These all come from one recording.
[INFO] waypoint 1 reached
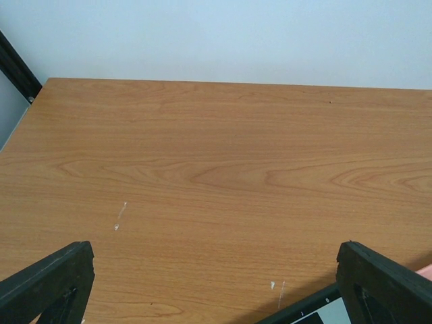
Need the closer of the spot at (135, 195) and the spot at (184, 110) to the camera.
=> the spot at (135, 195)
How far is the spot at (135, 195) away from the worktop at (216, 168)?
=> 11.9 cm
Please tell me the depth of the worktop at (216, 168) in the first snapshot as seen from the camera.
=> 38.3 cm
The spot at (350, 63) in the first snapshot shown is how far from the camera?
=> 43.2 cm
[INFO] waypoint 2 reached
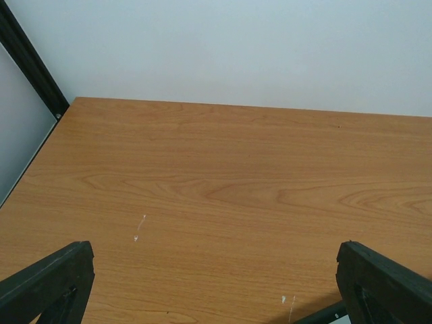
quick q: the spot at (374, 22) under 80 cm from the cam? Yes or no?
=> yes
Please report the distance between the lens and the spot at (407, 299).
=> 6.2 cm
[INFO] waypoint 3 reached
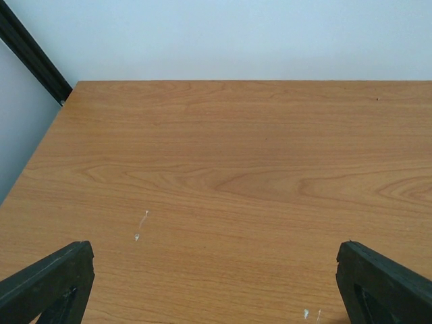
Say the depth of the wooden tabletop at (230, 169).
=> 35.7 cm
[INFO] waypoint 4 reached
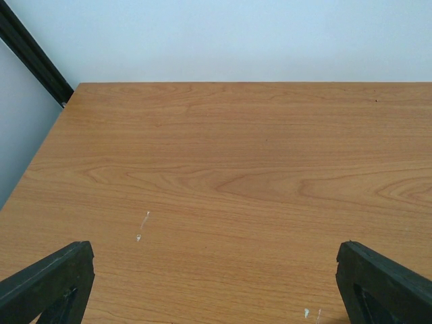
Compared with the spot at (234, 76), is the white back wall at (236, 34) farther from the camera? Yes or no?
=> no
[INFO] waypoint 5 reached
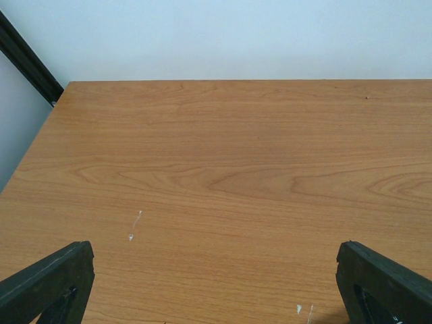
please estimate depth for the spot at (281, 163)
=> 35.5 cm
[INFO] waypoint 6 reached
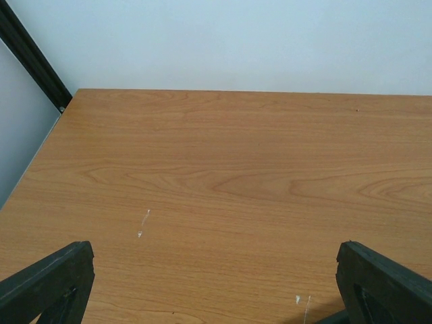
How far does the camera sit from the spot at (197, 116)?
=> 46.3 cm
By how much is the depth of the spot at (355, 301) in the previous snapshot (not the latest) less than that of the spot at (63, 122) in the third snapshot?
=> 37.4 cm
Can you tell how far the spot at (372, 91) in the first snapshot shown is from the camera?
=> 46.3 cm
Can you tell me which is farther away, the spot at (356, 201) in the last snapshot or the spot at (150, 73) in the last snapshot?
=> the spot at (150, 73) in the last snapshot
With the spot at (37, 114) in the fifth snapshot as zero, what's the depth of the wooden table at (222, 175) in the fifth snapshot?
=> -15.4 cm
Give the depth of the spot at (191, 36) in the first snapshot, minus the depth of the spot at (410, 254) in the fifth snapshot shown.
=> 14.0 cm
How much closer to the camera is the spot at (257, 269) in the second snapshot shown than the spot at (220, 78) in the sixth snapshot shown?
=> 14.8 cm
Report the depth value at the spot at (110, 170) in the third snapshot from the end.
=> 39.0 cm
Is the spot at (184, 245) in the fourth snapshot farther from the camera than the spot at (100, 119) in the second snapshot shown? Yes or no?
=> no
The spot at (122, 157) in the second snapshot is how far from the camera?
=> 44.8 cm
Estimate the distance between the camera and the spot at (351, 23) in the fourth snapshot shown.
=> 35.0 cm
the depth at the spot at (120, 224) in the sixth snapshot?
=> 35.6 cm
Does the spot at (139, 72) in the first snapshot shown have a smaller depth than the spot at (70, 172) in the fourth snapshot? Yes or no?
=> no
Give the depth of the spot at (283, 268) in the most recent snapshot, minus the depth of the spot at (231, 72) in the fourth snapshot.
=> -14.3 cm
